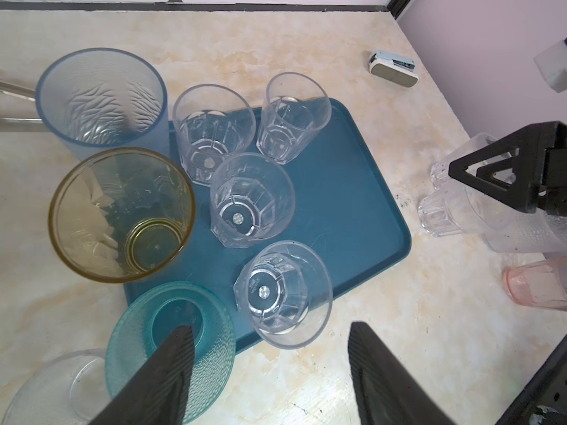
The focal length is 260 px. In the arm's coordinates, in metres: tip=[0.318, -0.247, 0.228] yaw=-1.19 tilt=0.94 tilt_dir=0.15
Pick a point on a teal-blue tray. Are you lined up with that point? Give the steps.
Teal-blue tray: pixel (348, 212)
Spot straight below the gripper: (223, 331)
Error right in the image: about 0.190 m
Error up in the image: about 0.144 m
Image right, in the arm's axes = (cos(yaw), sin(yaw)) = (cos(-1.19), sin(-1.19)) = (0.372, -0.928)
Image up, in the arm's axes = (-sin(yaw), cos(yaw)) = (0.928, 0.372)
Move = error right * image right + error up * image up = 0.190 * (0.372, -0.928) + 0.144 * (0.928, 0.372) = (0.204, -0.123) m
New position = tip + move = (0.318, -0.247) + (0.204, -0.123) = (0.522, -0.370) m
Length of the move = sqrt(0.204^2 + (-0.123)^2) = 0.238 m
Lined up (within 0.02 m)? 0.238 >= 0.02, so no
